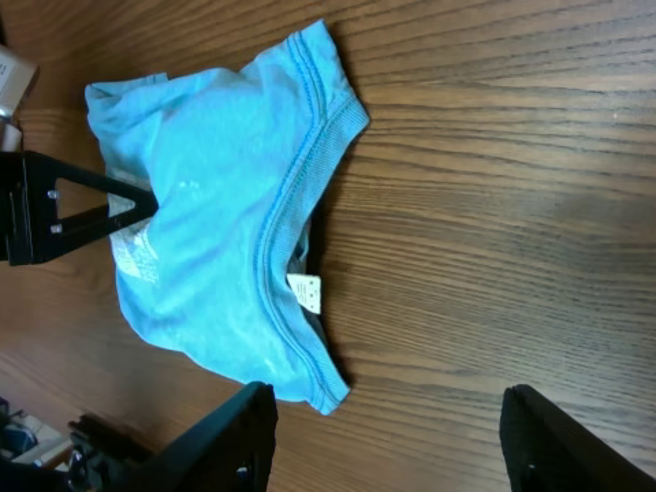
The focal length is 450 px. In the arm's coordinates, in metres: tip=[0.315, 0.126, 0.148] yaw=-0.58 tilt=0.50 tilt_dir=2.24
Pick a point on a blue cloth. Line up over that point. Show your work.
Blue cloth: at (234, 138)
Where the gripper would land: (530, 238)
Offset right in the picture ≈ -0.179 m
Offset up in the picture ≈ 0.047 m
Picture right, in the arm's axes = (cos(yaw), sin(yaw)) = (cos(-0.58), sin(-0.58)) = (0.836, -0.548)
Picture up, in the arm's axes = (-sin(yaw), cos(yaw)) = (0.548, 0.836)
Move = offset right × picture right + offset up × picture up = -0.179 × (0.836, -0.548) + 0.047 × (0.548, 0.836) = (-0.124, 0.137) m
Target = tip + move = (0.315, 0.126) + (-0.124, 0.137) = (0.191, 0.263) m
Distance to move = √((-0.124)² + 0.137²) = 0.185 m
Lined up already (within 0.02 m)? 0.185 ≥ 0.02, so no
